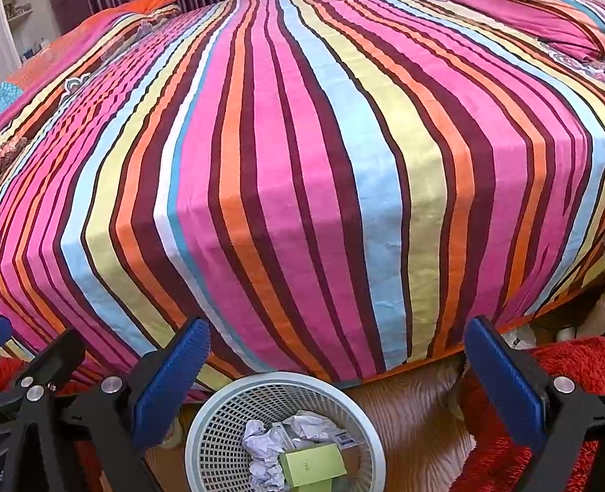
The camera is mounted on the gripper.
By how much does the camera's distance to the spot at (88, 203) exceed its distance to the spot at (206, 354)?
[A] 24.1 centimeters
[B] 13.2 centimeters
[B] 13.2 centimeters
what is distance of the spot at (152, 74) to the camera
[A] 79.2 centimeters
[B] 141.3 centimeters
[C] 44.4 centimeters
[C] 44.4 centimeters
what depth is the spot at (536, 0) at
[A] 34.1 centimeters
[B] 16.8 centimeters
[A] 34.1 centimeters
Out of the spot at (403, 397) and the spot at (471, 133), which is closer in?
[A] the spot at (403, 397)
[B] the spot at (471, 133)
[B] the spot at (471, 133)
